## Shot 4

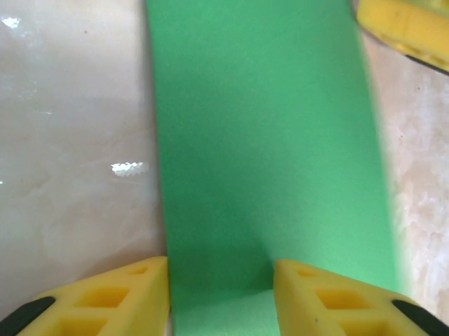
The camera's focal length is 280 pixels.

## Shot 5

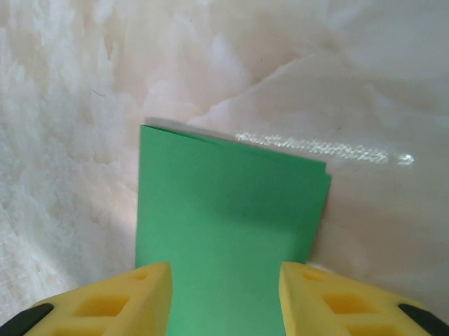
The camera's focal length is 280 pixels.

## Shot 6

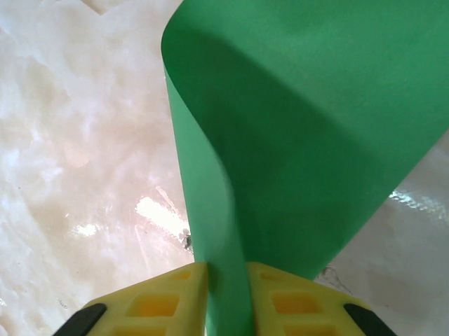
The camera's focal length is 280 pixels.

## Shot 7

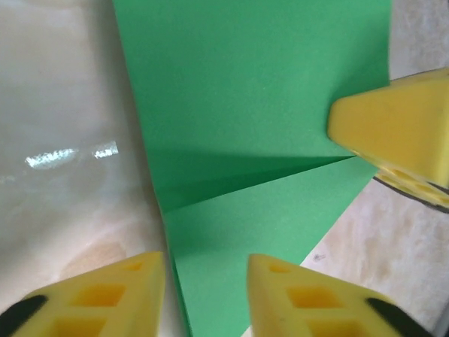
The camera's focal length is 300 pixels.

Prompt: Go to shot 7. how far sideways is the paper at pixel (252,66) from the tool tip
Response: 20 millimeters to the right

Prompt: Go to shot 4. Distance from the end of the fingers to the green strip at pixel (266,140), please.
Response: 52 millimeters

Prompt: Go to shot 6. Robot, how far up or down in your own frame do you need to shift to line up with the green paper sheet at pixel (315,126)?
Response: 47 millimeters up

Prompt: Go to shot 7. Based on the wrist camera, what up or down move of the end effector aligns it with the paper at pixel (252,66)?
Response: 52 millimeters up

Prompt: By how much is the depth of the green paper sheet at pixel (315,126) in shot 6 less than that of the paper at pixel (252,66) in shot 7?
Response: 37 millimeters

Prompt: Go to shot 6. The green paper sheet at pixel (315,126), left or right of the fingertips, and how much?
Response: 29 millimeters to the right

